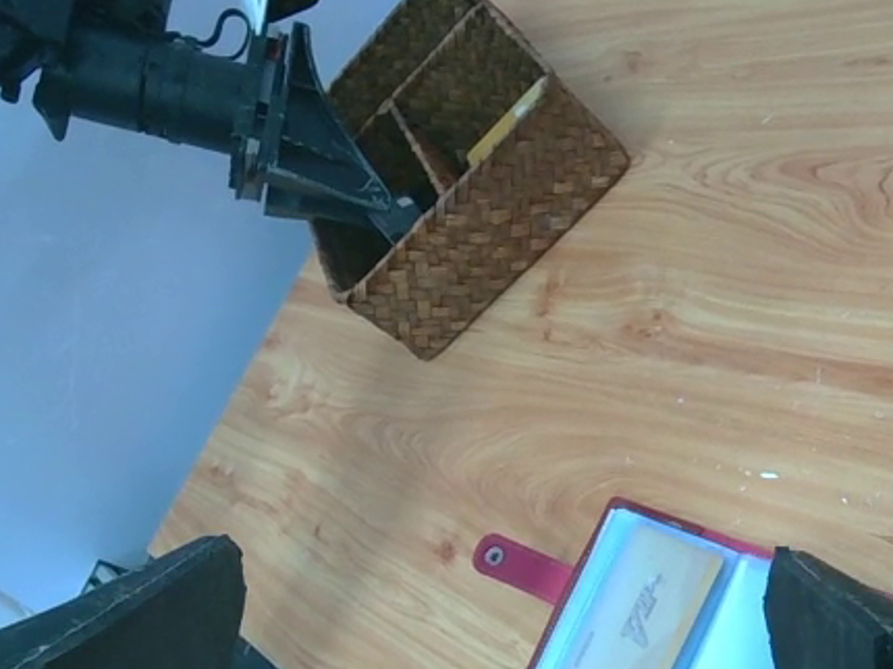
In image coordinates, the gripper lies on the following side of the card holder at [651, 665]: left.
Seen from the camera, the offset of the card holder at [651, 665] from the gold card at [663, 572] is 8 mm to the left, 38 mm down and 18 mm back.
